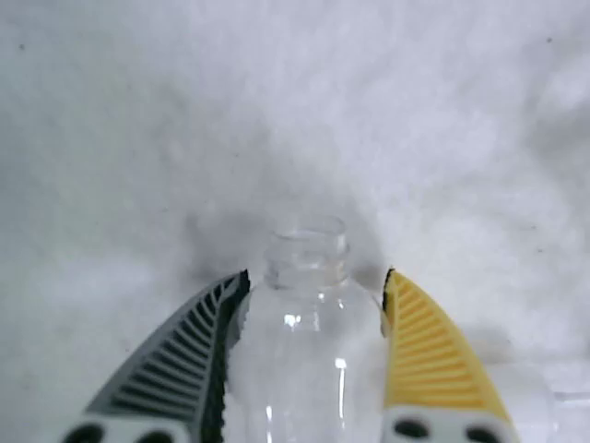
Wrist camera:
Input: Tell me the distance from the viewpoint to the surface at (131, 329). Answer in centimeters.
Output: 14.1 centimeters
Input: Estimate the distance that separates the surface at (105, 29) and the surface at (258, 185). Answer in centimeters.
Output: 6.0 centimeters
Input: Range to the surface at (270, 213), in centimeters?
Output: 12.8 centimeters
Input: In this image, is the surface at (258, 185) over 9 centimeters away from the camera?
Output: yes
